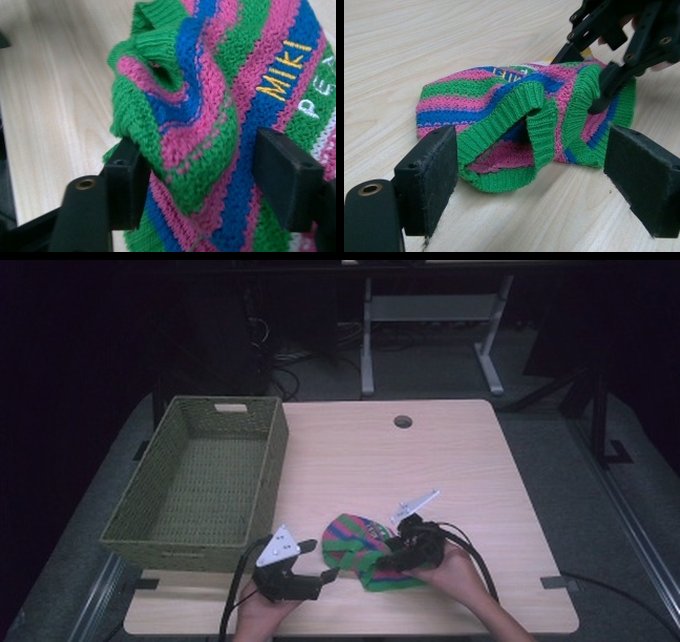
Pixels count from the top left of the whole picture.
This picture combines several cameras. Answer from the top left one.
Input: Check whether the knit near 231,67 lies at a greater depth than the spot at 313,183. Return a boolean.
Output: True
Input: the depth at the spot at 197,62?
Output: 9.0 centimeters
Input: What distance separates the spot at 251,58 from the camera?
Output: 10.3 centimeters
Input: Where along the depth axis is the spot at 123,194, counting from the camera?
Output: 6.9 centimeters
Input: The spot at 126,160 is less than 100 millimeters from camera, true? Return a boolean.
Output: True
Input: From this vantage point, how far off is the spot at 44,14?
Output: 23.0 centimeters
